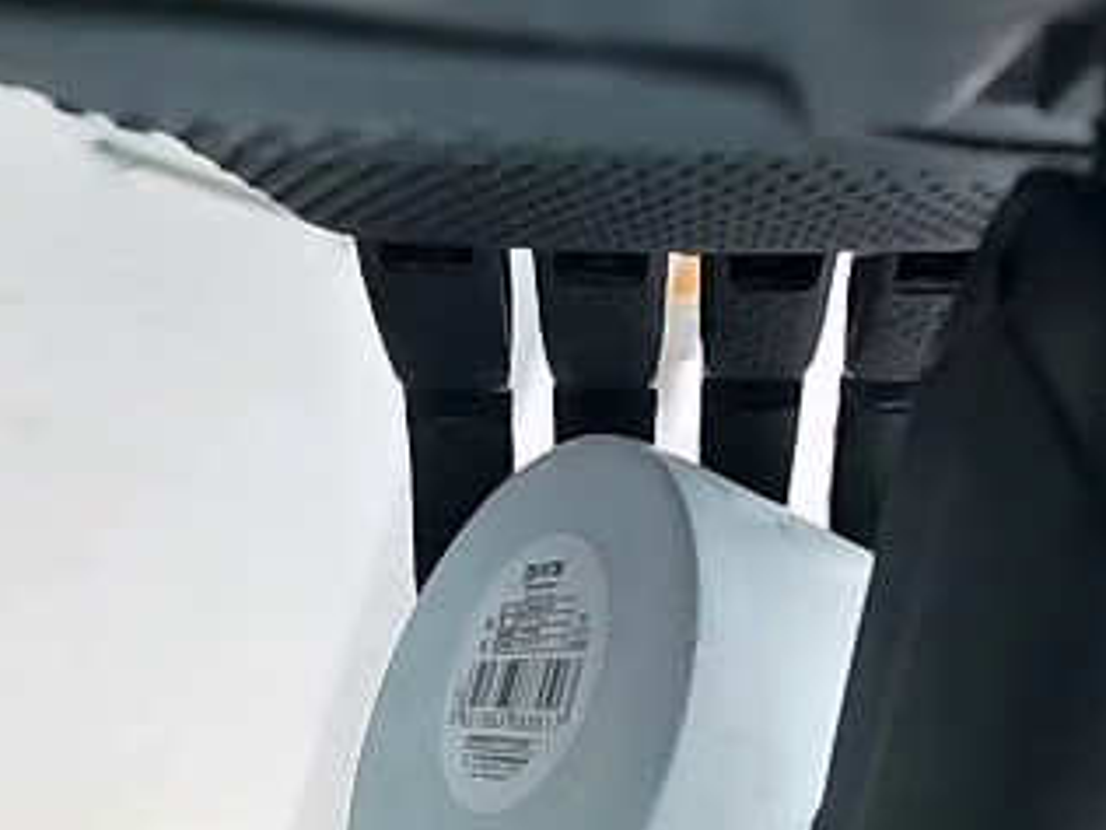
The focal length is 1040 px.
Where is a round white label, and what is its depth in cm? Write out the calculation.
Pixel: (526, 660)
Edge pixels: (478, 812), (570, 536)
Apparent size = sqrt((570 - 478)**2 + (812 - 536)**2) = 291 px
True size ~ 3.3 cm
Distance = focal length * true size / apparent size = 1040 * 3.3 / 291 = 11.8 cm
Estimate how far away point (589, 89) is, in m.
0.069
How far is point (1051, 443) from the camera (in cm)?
5.1
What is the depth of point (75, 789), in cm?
58.1
